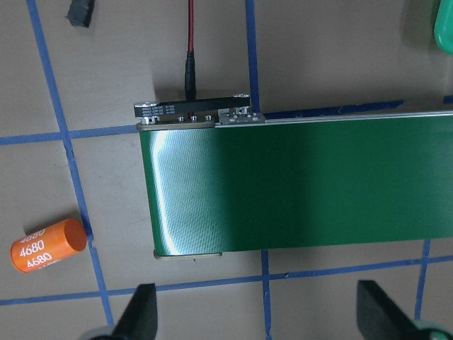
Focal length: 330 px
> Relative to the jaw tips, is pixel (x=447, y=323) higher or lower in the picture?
lower
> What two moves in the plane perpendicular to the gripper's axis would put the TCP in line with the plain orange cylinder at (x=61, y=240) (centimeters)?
22.3 centimetres left, 5.8 centimetres down
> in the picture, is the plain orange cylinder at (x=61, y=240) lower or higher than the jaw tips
higher
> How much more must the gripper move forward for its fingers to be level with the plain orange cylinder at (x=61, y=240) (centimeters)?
24.5 centimetres
